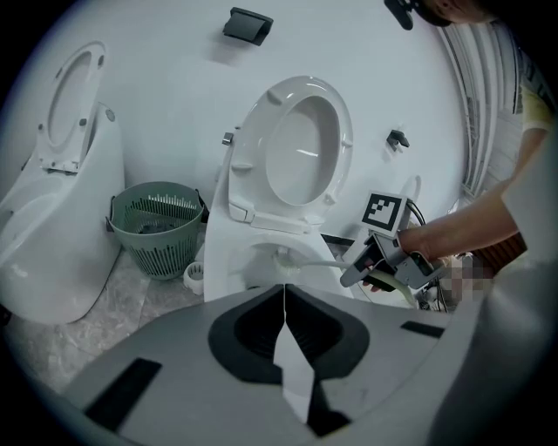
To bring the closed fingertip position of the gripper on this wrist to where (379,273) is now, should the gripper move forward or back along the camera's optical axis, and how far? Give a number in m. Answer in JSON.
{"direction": "forward", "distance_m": 0.073}

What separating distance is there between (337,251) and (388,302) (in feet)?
2.116

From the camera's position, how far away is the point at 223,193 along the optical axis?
1.131 feet

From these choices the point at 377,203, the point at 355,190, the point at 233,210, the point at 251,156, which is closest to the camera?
the point at 377,203

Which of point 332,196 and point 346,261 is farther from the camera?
point 346,261

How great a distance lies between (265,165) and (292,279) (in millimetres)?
381

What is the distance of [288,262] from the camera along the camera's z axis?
416mm

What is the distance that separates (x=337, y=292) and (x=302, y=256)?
6.04 inches

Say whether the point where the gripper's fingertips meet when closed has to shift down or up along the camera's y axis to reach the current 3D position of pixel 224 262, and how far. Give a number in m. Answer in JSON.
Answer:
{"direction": "down", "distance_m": 0.025}

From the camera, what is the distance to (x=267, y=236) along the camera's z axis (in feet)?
1.211

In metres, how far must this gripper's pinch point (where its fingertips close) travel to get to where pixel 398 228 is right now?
0.166

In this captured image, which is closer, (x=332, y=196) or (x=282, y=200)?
(x=282, y=200)

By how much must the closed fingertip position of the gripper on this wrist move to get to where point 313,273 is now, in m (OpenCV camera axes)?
(0.094, 0.113, 0.290)

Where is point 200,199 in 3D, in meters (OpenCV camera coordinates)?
(-0.356, -0.099, 0.518)

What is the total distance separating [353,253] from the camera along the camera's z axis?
1061 mm

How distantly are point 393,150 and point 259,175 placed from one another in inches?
44.58

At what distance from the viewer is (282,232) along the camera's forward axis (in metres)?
0.394

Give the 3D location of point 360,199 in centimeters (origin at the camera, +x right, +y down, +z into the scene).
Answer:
(67.9, -18.7, 102.7)

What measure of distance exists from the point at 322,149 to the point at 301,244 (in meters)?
0.310

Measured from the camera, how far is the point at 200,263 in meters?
0.494

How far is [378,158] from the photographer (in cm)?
80.4

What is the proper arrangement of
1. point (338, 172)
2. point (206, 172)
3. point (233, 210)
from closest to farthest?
point (233, 210), point (338, 172), point (206, 172)

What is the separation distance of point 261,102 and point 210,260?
0.363 meters

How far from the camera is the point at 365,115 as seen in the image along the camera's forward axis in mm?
598

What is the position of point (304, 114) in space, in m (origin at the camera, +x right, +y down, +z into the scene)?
(0.067, -0.313, 0.318)

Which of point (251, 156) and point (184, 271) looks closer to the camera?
point (251, 156)

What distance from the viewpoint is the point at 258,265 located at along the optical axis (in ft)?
1.470
